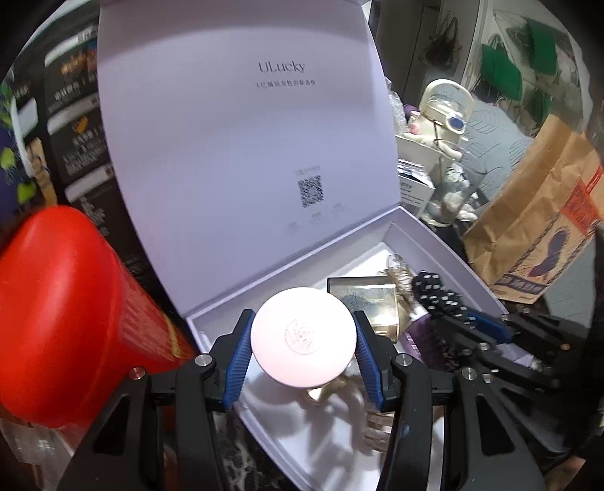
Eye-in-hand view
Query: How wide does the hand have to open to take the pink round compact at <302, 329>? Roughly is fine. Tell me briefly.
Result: Close to 48 millimetres.
